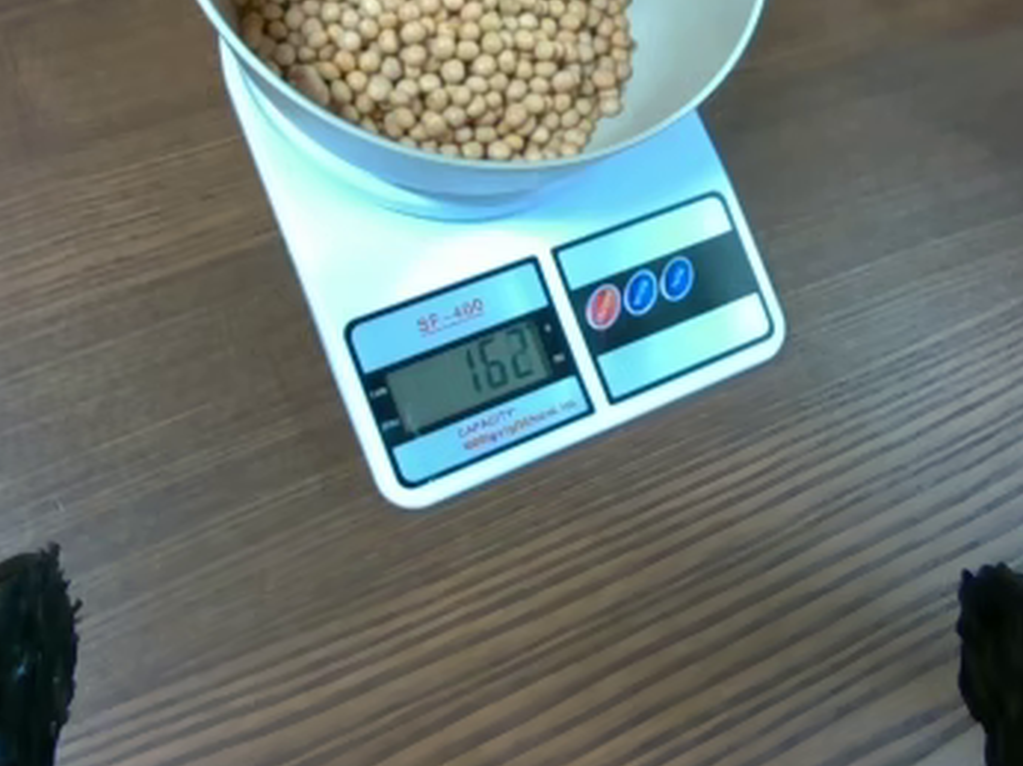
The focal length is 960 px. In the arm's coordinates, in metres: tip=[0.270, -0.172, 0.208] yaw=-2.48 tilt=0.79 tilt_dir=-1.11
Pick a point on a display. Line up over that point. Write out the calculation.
Display: at (474, 374)
Spot straight below the gripper: (400, 590)
Offset right in the picture ≈ 0.020 m
Offset up in the picture ≈ 0.067 m
Picture right, in the arm's axes = (cos(yaw), sin(yaw)) = (cos(-2.48), sin(-2.48)) = (-0.789, -0.614)
Picture up, in the arm's axes = (-sin(yaw), cos(yaw)) = (0.614, -0.789)
Move = offset right × picture right + offset up × picture up = 0.020 × (-0.789, -0.614) + 0.067 × (0.614, -0.789) = (0.025, -0.065) m
New position = tip + move = (0.270, -0.172) + (0.025, -0.065) = (0.295, -0.237) m
Distance to move = √(0.025² + (-0.065)²) = 0.070 m
Lined up to begin with (within 0.02 m)? 0.070 ≥ 0.02, so no
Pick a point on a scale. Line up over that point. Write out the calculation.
Scale: at (533, 314)
Spot straight below the gripper: (400, 590)
Offset right in the picture ≈ 0.038 m
Offset up in the picture ≈ 0.087 m
Picture right, in the arm's axes = (cos(yaw), sin(yaw)) = (cos(-2.48), sin(-2.48)) = (-0.789, -0.614)
Picture up, in the arm's axes = (-sin(yaw), cos(yaw)) = (0.614, -0.789)
Move = offset right × picture right + offset up × picture up = 0.038 × (-0.789, -0.614) + 0.087 × (0.614, -0.789) = (0.023, -0.092) m
New position = tip + move = (0.270, -0.172) + (0.023, -0.092) = (0.293, -0.264) m
Distance to move = √(0.023² + (-0.092)²) = 0.095 m
Lined up to begin with (within 0.02 m)? 0.095 ≥ 0.02, so no
